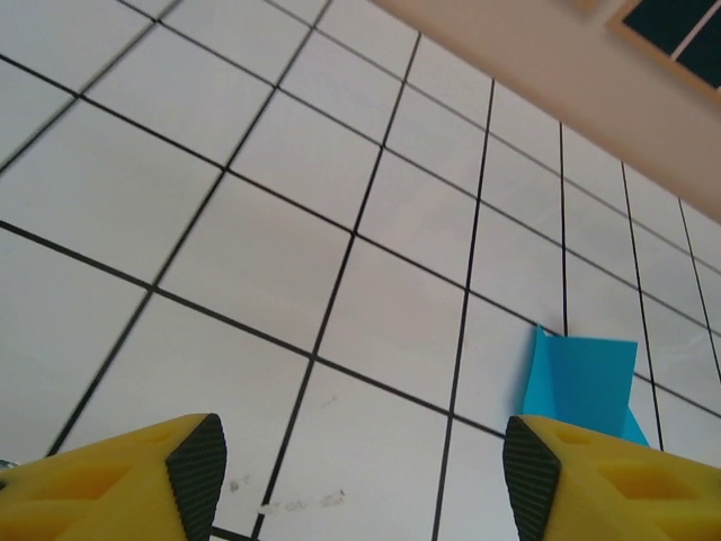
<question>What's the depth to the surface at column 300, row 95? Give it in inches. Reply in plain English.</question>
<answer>The range from the camera to the surface at column 300, row 95 is 14.4 inches.</answer>
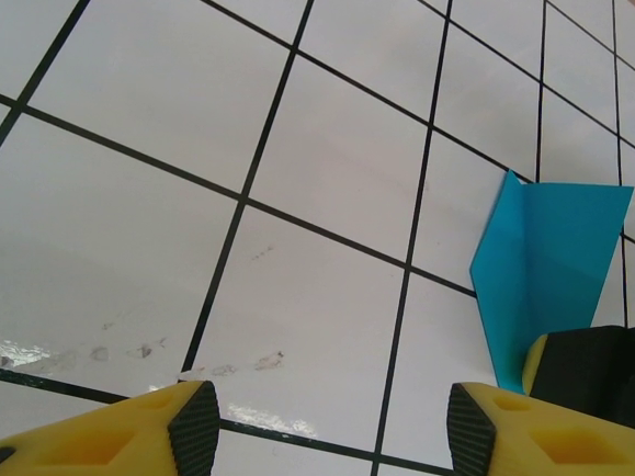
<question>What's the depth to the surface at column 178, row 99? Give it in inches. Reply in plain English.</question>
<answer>The range from the camera to the surface at column 178, row 99 is 8.4 inches.</answer>
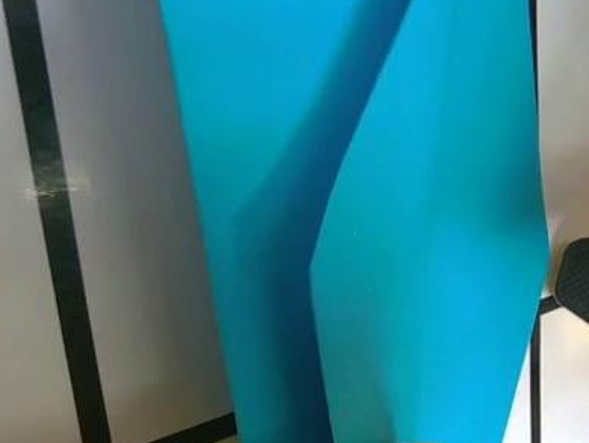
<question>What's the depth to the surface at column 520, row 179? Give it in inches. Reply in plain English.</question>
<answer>The range from the camera to the surface at column 520, row 179 is 4.9 inches.</answer>
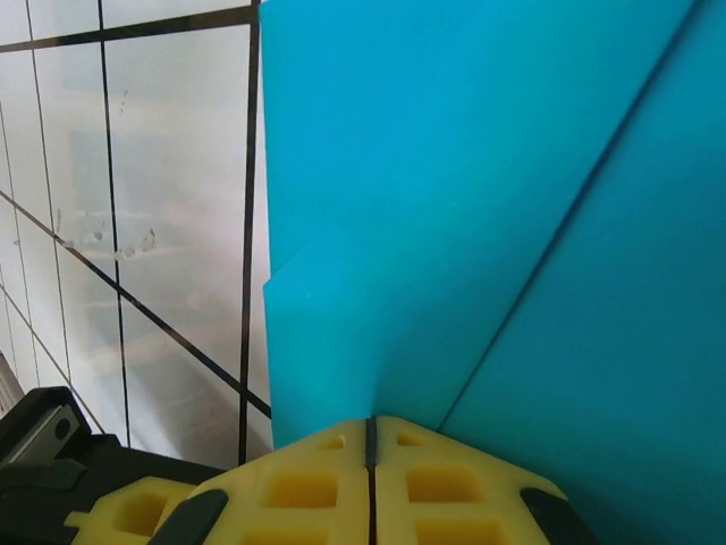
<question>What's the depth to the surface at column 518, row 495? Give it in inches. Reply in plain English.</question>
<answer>The range from the camera to the surface at column 518, row 495 is 2.4 inches.</answer>
